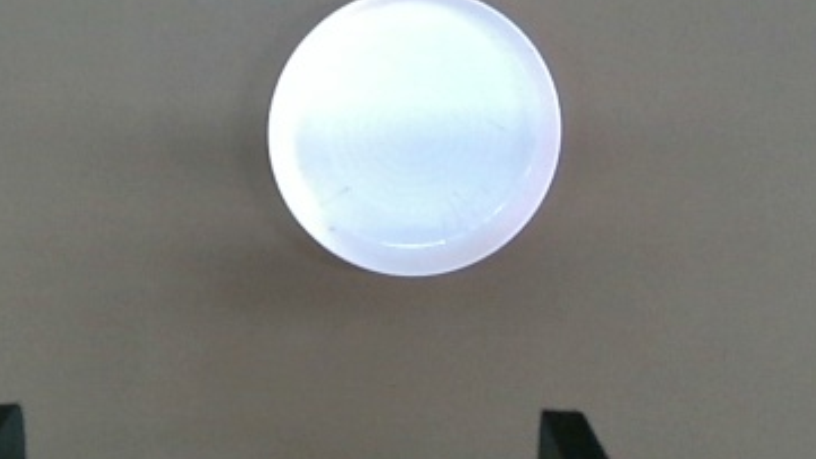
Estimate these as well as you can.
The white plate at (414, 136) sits 41.2 cm from the gripper's fingertips.
